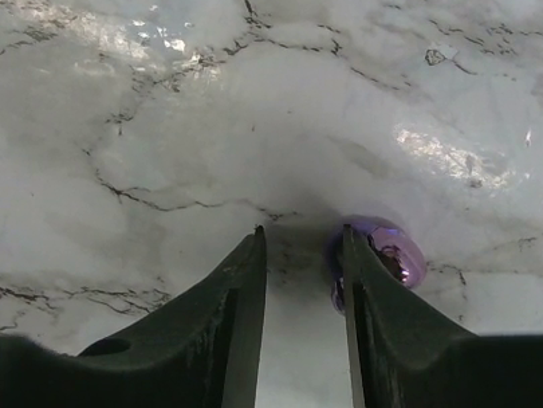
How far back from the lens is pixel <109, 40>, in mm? That's 129mm.
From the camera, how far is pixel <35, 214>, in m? Estimated at 0.155m.
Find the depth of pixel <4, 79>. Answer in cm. Close to 13.6cm.
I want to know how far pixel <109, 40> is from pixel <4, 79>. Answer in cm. Roughly 3.0cm in a straight line.
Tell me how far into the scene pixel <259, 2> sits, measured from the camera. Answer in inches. Roughly 4.8in.
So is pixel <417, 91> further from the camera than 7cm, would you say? Yes.
